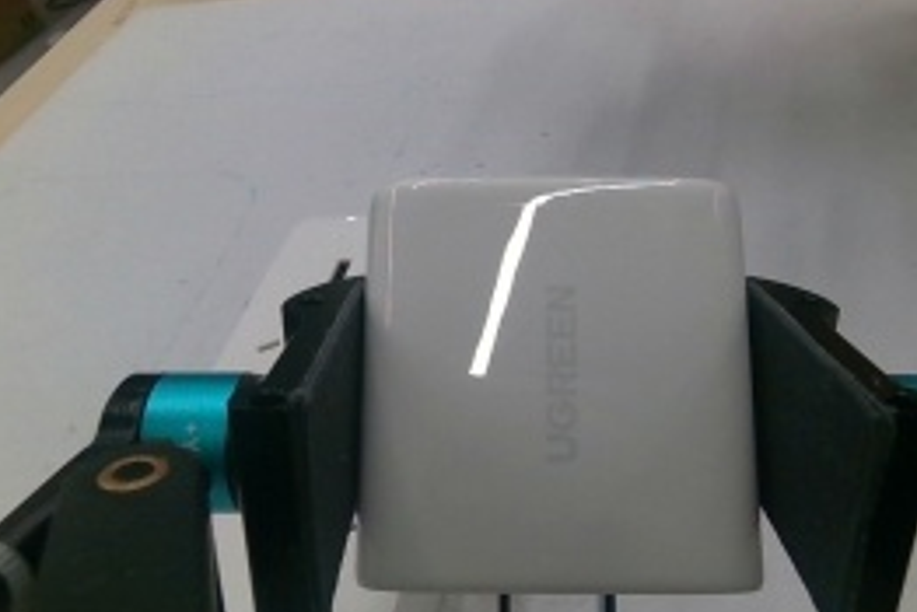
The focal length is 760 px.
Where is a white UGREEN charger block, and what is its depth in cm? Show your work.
Position in the image: (558, 480)
Edges: (559, 180), (559, 592)
Size in the image = 592 - 180 = 412 px
Physical size: about 5.1 cm
Distance from the camera = focal length * physical size / size in the image = 760 * 5.1 / 412 = 9.4 cm
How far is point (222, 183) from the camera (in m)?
0.37
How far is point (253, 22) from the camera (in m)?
0.49
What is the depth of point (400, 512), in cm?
9.2
